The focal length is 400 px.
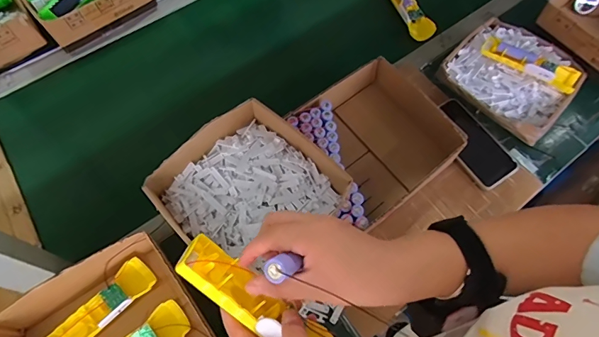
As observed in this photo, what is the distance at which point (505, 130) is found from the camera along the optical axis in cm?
67.9

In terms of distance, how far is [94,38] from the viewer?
0.830 meters

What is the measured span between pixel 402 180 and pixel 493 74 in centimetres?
24.4

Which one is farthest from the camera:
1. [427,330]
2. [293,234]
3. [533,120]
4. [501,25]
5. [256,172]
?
[501,25]

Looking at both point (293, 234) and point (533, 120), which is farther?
point (533, 120)

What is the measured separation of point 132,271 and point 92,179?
1.730 feet

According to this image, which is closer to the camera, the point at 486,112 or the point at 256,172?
the point at 256,172

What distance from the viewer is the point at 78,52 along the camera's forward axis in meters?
0.831

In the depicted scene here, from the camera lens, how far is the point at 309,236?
0.302 metres

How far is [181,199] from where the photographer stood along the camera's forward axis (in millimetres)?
557

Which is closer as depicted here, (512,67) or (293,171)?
(293,171)

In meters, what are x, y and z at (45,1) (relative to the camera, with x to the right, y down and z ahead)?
(-0.484, -0.320, 0.782)

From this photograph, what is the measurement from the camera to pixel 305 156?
573 mm

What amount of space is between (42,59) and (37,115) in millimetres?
138

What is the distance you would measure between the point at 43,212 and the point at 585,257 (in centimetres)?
100.9

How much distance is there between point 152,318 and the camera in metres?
0.559

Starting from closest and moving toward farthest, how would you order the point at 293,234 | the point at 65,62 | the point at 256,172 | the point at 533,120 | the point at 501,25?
the point at 293,234 < the point at 256,172 < the point at 533,120 < the point at 501,25 < the point at 65,62

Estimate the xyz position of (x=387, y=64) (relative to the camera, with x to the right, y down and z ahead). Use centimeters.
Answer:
(14.8, -17.4, 66.7)

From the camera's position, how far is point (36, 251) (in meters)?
0.522

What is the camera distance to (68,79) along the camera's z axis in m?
0.899

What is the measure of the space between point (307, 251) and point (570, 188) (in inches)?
32.34

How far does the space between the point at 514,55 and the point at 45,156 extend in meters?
0.975

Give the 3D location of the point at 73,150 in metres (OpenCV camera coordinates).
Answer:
(-0.532, -0.045, 0.980)
